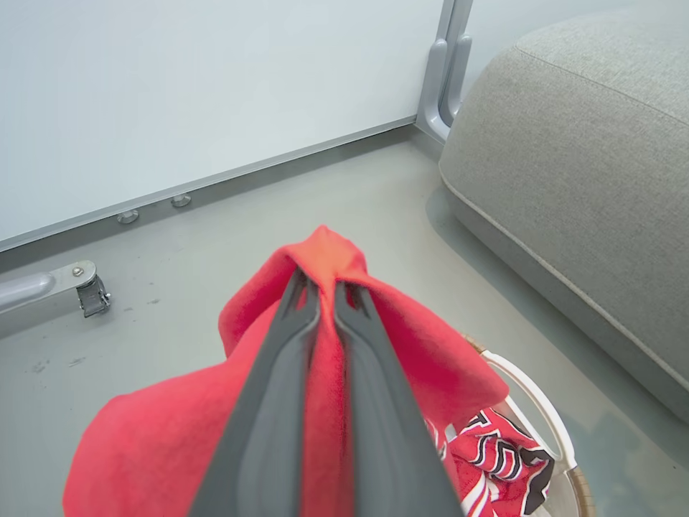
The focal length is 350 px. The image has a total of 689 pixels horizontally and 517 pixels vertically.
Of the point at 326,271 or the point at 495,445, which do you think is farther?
the point at 495,445

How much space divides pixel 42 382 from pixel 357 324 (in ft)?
1.918

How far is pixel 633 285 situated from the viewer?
0.404m

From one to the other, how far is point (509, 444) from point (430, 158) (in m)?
0.650

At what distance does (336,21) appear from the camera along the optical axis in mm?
553

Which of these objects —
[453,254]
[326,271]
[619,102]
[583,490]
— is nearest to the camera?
[326,271]

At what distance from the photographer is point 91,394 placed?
0.445 metres

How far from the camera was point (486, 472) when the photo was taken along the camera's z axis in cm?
31.0

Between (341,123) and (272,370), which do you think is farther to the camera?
(341,123)

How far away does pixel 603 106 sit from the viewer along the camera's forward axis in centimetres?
38.0

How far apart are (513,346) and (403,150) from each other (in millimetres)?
504

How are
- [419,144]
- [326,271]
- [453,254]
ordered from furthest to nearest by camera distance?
1. [419,144]
2. [453,254]
3. [326,271]

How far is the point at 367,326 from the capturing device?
7.7 cm

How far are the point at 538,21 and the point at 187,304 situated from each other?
964 millimetres

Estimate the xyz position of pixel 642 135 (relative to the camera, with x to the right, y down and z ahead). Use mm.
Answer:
(298, -123, 358)

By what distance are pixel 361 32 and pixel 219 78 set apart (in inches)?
10.24

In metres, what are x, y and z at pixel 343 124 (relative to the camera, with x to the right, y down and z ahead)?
(-0.002, -0.274, 0.709)

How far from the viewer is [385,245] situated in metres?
0.648

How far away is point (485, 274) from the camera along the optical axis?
0.622 metres

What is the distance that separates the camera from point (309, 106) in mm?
637

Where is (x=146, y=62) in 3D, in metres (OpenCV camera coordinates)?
(-0.270, -0.268, 0.443)

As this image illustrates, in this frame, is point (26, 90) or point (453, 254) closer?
point (26, 90)

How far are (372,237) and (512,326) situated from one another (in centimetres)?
27.0
